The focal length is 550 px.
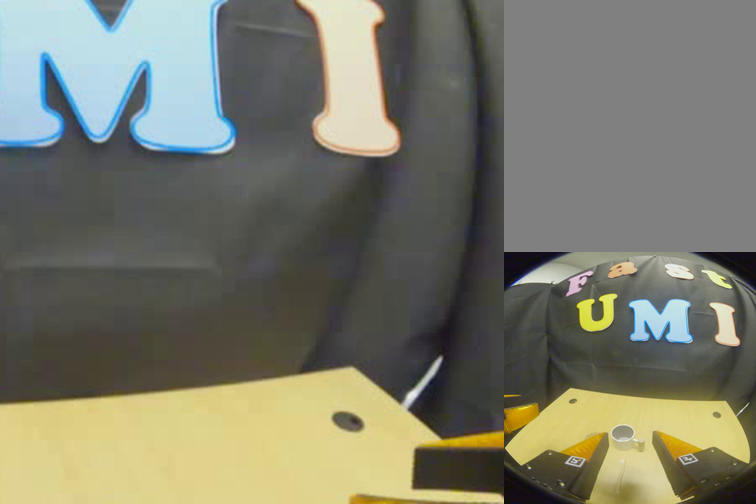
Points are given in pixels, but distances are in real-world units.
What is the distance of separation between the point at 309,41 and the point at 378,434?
0.636m

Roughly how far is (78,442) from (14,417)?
0.097 m

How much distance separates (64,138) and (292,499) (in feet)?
1.917

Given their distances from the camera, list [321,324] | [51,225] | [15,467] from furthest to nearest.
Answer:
[321,324], [51,225], [15,467]

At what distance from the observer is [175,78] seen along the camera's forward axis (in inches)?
28.04

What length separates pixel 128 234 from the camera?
0.748m

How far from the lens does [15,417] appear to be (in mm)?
605

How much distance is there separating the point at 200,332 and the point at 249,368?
4.83 inches

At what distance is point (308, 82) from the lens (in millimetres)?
813

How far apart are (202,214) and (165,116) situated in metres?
0.164

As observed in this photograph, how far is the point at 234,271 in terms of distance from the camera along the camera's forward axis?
812 millimetres

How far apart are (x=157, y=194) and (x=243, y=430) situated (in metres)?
0.380

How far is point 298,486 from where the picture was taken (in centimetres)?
60.5

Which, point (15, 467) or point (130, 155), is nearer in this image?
point (15, 467)

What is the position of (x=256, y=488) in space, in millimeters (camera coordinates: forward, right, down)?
(588, 33, 298)

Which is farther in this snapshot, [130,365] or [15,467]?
[130,365]

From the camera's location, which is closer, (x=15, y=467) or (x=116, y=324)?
(x=15, y=467)

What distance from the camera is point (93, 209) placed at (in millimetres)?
716

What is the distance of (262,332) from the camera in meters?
0.871

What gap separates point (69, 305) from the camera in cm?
73.0

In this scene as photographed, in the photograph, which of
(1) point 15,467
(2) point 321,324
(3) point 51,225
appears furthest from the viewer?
(2) point 321,324

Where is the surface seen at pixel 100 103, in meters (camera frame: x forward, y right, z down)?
(0.679, -0.185, -0.225)

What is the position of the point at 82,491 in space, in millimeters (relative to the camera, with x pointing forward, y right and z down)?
(513, -159, 294)
